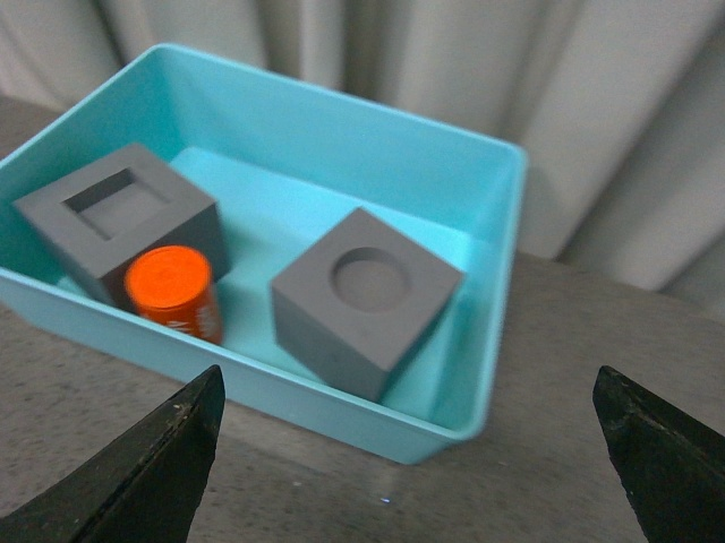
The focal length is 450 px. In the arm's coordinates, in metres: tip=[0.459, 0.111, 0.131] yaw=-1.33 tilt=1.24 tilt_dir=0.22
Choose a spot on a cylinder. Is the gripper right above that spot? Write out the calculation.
Cylinder: at (169, 290)
Where the gripper would land: below the image
Error right in the image ~ -0.111 m
Error up in the image ~ 0.112 m
Image right, in the arm's axes = (cos(yaw), sin(yaw)) = (cos(-1.33), sin(-1.33)) = (0.238, -0.971)
Image up, in the arm's axes = (-sin(yaw), cos(yaw)) = (0.971, 0.238)
Move = error right * image right + error up * image up = -0.111 * (0.238, -0.971) + 0.112 * (0.971, 0.238) = (0.082, 0.134) m
New position = tip + move = (0.459, 0.111) + (0.082, 0.134) = (0.541, 0.245) m
Distance to move = sqrt(0.082**2 + 0.134**2) = 0.157 m
Lined up (within 0.02 m)? 0.157 >= 0.02, so no
